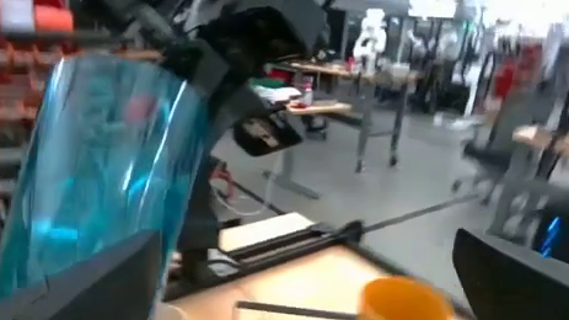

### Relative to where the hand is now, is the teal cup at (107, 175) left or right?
Left.

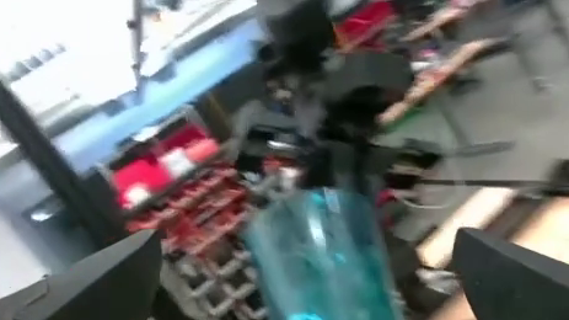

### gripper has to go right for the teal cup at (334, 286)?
Yes.

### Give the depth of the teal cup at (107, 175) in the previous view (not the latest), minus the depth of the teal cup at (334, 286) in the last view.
-4.6 cm.

